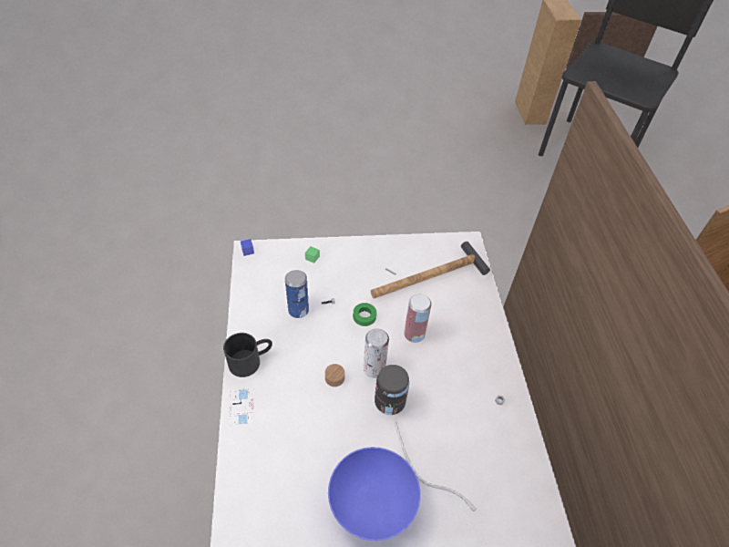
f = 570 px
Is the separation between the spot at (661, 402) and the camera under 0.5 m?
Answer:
no
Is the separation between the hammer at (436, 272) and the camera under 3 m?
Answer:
yes
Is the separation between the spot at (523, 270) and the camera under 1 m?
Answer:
no
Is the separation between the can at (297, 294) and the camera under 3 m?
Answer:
yes
